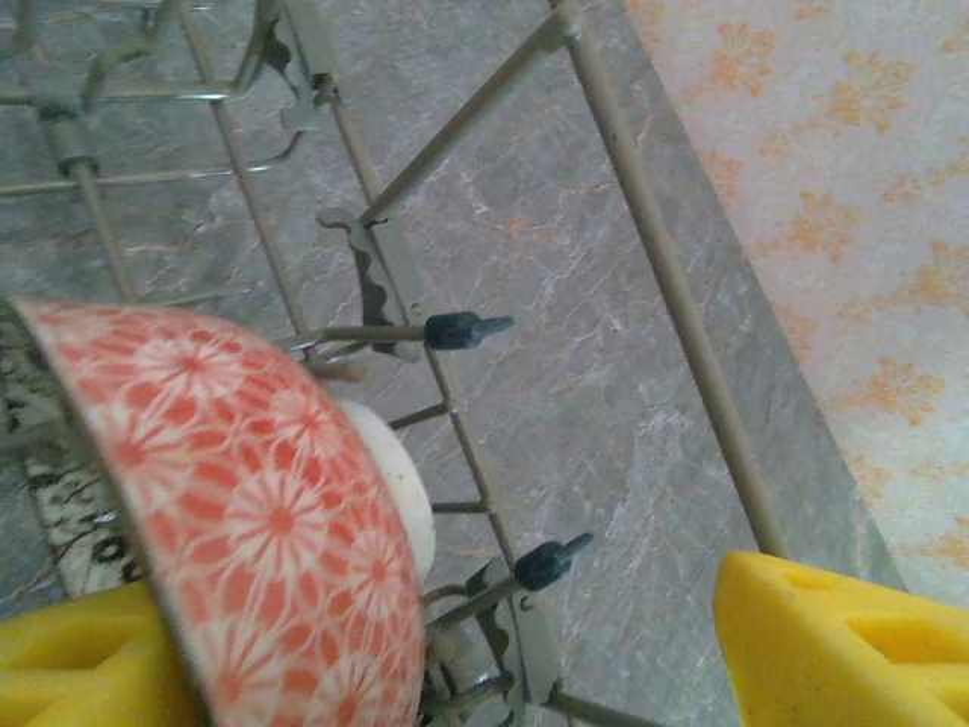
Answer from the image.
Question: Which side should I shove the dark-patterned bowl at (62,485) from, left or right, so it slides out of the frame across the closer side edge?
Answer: right

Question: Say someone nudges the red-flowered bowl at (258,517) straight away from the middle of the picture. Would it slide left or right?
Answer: left

